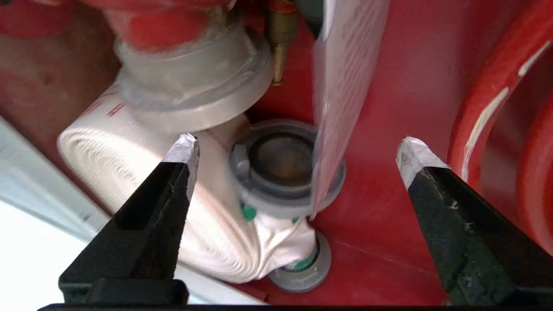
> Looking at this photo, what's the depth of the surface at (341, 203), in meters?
0.380 m.
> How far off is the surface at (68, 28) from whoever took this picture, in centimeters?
26.6 cm.
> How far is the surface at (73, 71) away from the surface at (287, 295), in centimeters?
40.9 cm.
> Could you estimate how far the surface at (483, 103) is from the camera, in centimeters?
14.1 cm.
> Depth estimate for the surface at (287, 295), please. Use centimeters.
43.6 cm.
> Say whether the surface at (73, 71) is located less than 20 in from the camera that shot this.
Yes.
